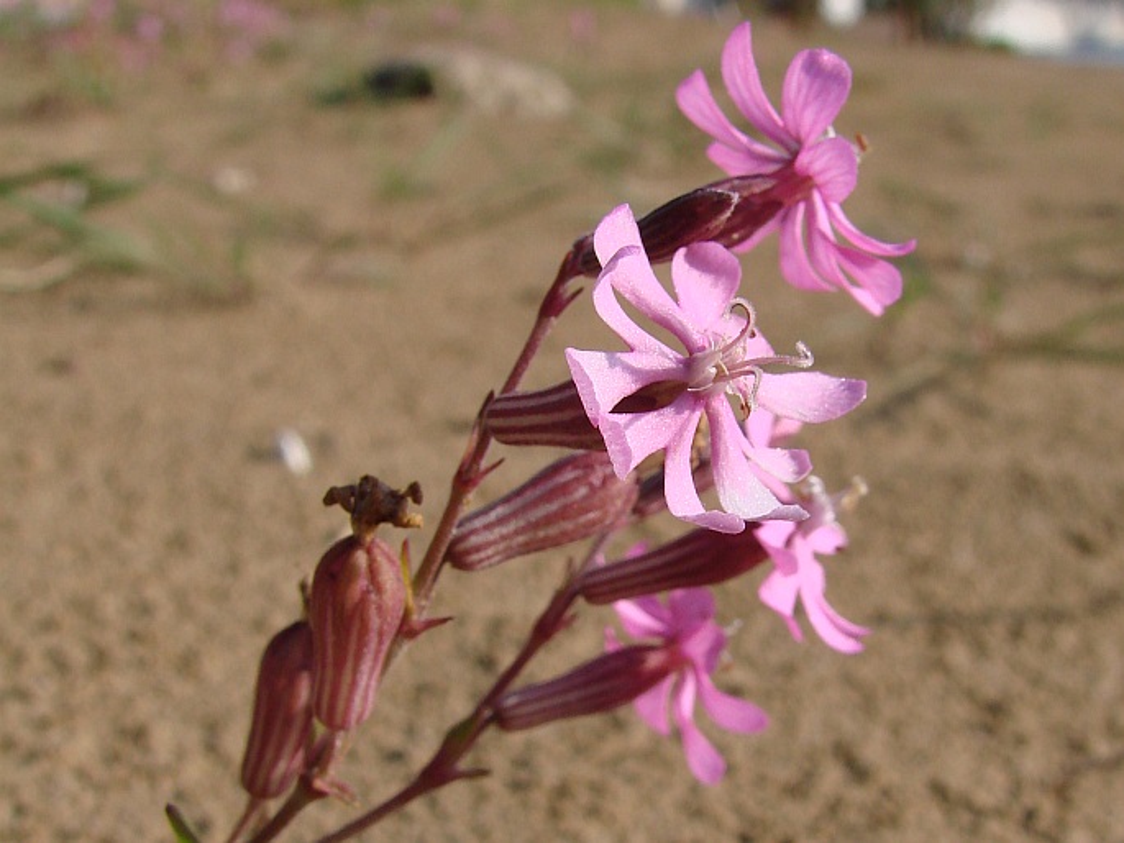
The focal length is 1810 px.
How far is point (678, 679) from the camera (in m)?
0.135
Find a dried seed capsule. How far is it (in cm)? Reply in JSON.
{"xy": [353, 627], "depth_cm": 11.1}
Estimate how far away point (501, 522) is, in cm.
11.7
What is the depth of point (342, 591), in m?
0.110
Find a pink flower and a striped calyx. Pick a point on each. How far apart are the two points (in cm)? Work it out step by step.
Pink flower: at (694, 379), depth ~ 10.8 cm
Striped calyx: at (543, 512), depth ~ 11.7 cm
Difference in the image plane ~ 1.2 cm
Depth difference = 11.7 - 10.8 = 0.9 cm
Total distance = sqrt(difference in the image plane**2 + depth difference**2) = sqrt(1.2**2 + 0.9**2) = 1.5 cm
